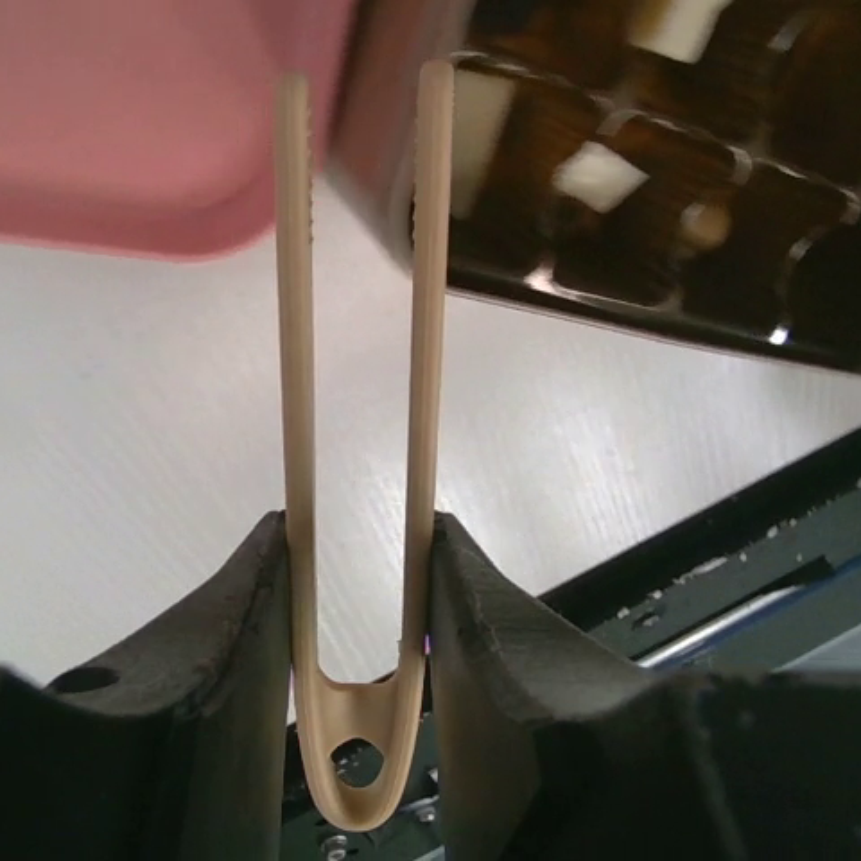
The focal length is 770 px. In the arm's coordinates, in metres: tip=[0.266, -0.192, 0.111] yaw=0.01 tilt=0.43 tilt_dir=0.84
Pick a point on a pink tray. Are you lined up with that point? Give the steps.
Pink tray: pixel (34, 121)
Where the gripper would land: (265, 320)
Offset right in the image ≈ -0.051 m
Offset up in the image ≈ 0.061 m
Image right, in the arm's axes = (cos(yaw), sin(yaw)) = (cos(0.01), sin(0.01)) = (1.000, 0.010)
Image up, in the arm's axes = (-sin(yaw), cos(yaw)) = (-0.010, 1.000)
Move = offset right × image right + offset up × image up = -0.051 × (1.000, 0.010) + 0.061 × (-0.010, 1.000) = (-0.052, 0.060) m
Goal = tip + move = (0.266, -0.192) + (-0.052, 0.060) = (0.214, -0.132) m
Distance to move = √((-0.052)² + 0.060²) = 0.079 m
Lined up (within 0.02 m)? 0.079 ≥ 0.02, so no
